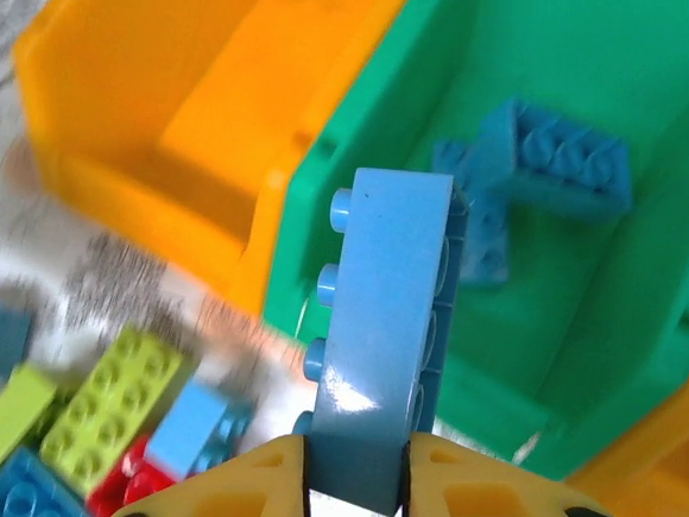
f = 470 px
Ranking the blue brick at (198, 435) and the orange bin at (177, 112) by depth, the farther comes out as the orange bin.
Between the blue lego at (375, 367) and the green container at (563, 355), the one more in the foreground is the blue lego.
